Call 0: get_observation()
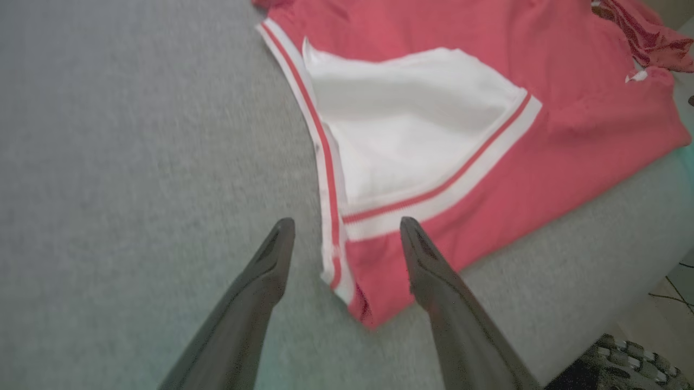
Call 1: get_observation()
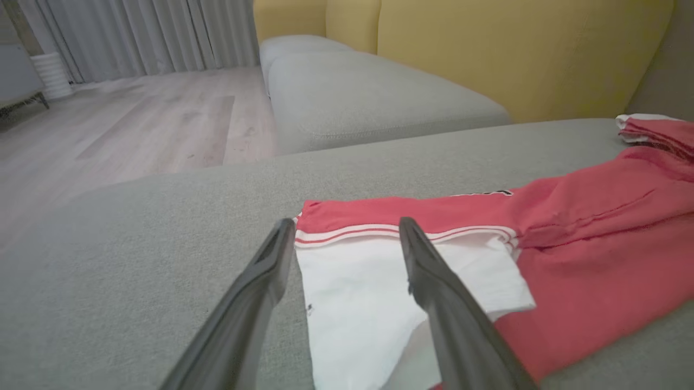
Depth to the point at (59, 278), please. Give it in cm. 20.7
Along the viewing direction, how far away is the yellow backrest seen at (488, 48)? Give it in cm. 73.1
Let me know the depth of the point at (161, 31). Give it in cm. 269.7
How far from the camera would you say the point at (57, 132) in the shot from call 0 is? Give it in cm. 11.1
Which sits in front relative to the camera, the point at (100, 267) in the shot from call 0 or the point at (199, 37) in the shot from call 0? point at (100, 267) in the shot from call 0
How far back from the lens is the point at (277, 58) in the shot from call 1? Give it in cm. 133.4
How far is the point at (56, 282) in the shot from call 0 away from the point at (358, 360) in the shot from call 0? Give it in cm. 11.8
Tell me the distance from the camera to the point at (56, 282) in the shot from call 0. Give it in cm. 9.1
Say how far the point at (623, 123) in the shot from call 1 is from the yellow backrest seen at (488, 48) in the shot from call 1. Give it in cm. 49.1
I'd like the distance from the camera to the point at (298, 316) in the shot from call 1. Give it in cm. 17.1
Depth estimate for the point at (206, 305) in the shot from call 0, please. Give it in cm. 10.1
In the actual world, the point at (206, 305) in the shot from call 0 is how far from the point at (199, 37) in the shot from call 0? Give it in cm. 15.0
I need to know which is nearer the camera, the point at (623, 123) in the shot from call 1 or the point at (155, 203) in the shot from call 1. point at (155, 203) in the shot from call 1
